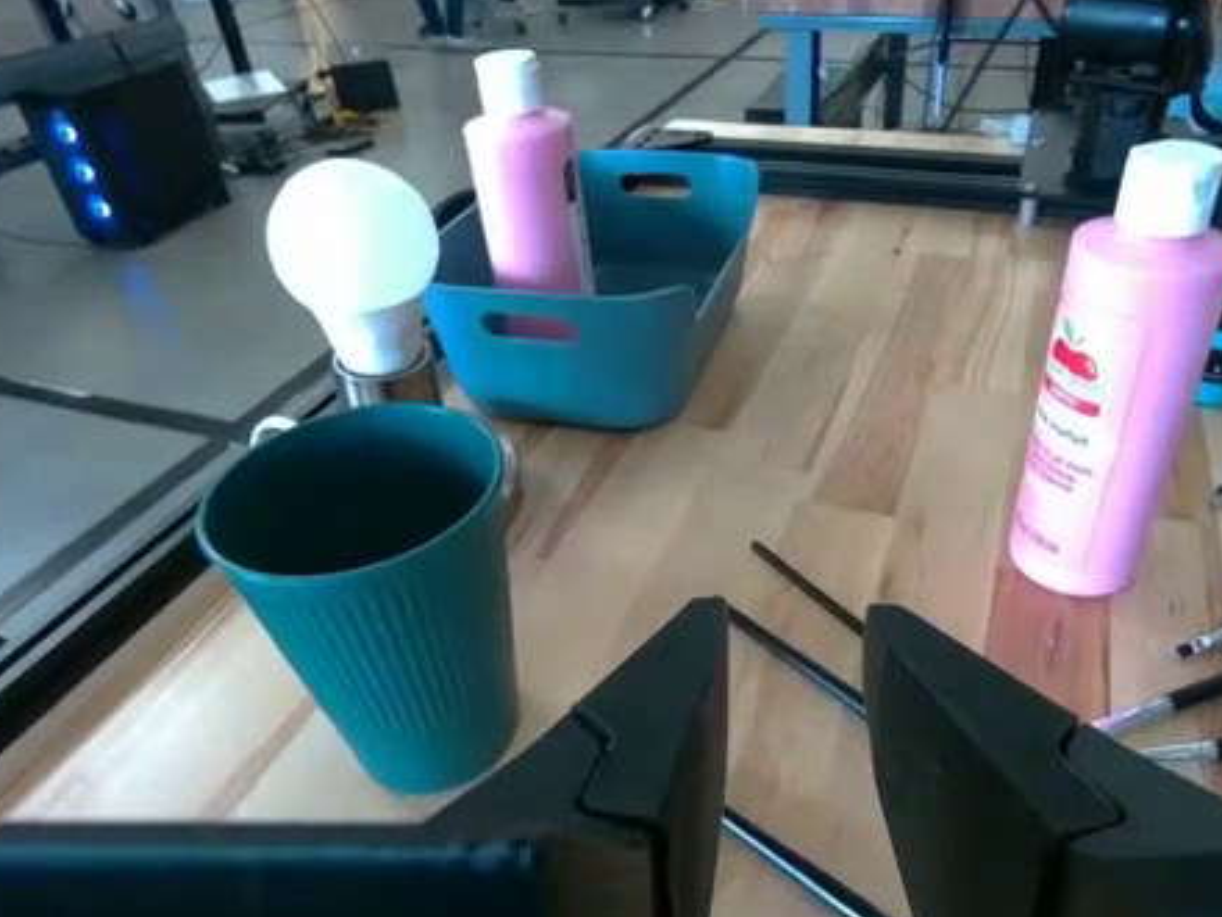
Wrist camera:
- To put the white light bulb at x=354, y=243 dead centre, is aiming the camera a bit more to the right the correct fix?
(A) no
(B) yes
- A
- If the camera panned left, would the white light bulb's distance from the centre of the view grow?
(A) yes
(B) no
- B
- To crop the teal cup out of the photo while keeping the white light bulb, which edge should you trim from: bottom or top?
(A) top
(B) bottom
- B
- Sweeping a vertical line from the image's left edge toward its right, would it reach the pink paint bottle at x=1148, y=262 before the teal cup?
(A) no
(B) yes
- A
- If the image were rotated 180 degrees, which side of the teal cup would the pink paint bottle at x=1148, y=262 be on, right or left?
(A) right
(B) left
- B
